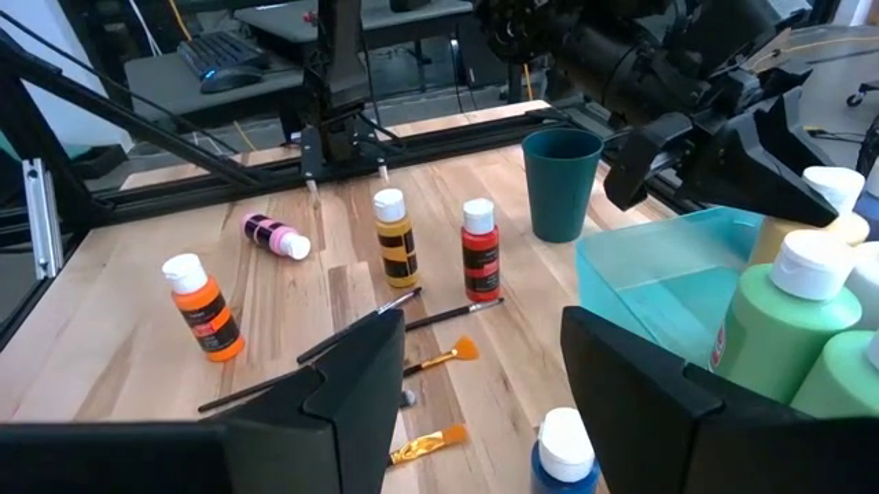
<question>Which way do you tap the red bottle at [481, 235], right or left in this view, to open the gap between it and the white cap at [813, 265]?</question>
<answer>Left.</answer>
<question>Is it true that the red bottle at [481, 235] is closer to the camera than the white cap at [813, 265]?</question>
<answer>No.</answer>
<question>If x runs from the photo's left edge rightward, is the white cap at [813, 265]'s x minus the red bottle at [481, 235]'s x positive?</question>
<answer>Yes.</answer>
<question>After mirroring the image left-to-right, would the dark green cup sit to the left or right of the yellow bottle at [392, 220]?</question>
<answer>Left.</answer>
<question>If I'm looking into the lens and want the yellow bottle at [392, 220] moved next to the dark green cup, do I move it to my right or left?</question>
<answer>Left.</answer>
